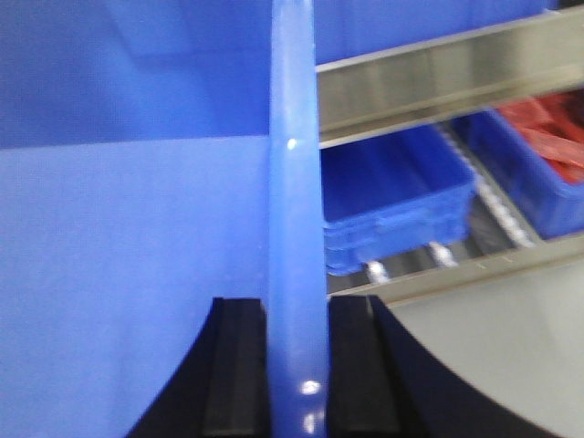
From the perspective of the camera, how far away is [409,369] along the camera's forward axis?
83 mm

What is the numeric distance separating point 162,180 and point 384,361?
25.0 cm

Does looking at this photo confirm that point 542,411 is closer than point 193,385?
No

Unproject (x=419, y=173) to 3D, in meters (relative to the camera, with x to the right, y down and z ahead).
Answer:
(0.287, -0.072, 1.014)

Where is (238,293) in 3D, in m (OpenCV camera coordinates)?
(-0.034, 0.056, 0.288)

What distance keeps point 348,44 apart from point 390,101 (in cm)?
8.6

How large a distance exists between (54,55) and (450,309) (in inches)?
39.76

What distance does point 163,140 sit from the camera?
309 mm

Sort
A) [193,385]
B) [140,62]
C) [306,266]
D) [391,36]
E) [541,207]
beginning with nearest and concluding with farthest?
[193,385], [306,266], [140,62], [391,36], [541,207]

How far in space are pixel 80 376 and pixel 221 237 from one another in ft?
0.368

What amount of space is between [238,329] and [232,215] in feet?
0.671

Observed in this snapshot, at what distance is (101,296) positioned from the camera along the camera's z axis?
10.94 inches

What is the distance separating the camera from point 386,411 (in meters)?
0.080

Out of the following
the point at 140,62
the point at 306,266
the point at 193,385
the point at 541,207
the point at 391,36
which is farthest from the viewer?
the point at 541,207

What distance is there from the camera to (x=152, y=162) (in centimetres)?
31.7

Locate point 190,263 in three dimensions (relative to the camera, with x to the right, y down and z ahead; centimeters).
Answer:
(-6.4, 3.6, 28.4)

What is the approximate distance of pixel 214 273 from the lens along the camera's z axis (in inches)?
10.72

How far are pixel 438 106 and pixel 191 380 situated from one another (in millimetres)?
483

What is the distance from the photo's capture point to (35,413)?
0.262m

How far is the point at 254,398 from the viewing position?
0.081 meters

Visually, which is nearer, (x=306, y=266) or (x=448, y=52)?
(x=306, y=266)

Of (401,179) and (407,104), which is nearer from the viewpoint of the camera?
(407,104)

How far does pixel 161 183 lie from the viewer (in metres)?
0.311
